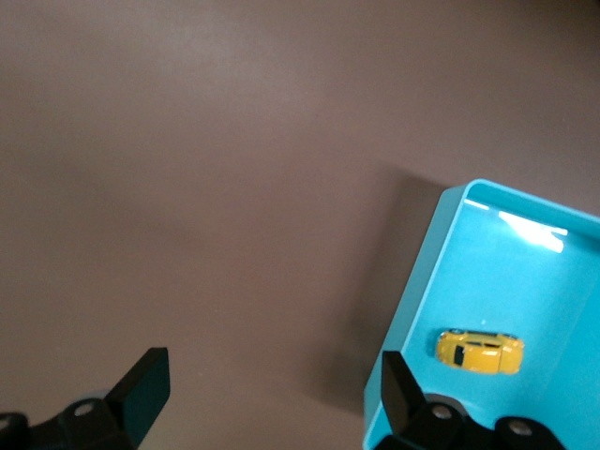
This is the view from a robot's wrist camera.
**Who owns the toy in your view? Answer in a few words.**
Can't tell from the photo.

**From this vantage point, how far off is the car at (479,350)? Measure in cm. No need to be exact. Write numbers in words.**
forty-four centimetres

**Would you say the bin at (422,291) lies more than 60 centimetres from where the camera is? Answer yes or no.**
no

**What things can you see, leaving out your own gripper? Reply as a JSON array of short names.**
["yellow toy car", "blue bin", "brown surface"]

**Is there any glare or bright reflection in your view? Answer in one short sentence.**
Yes, there is a bright white reflection on the inside of the blue bin.

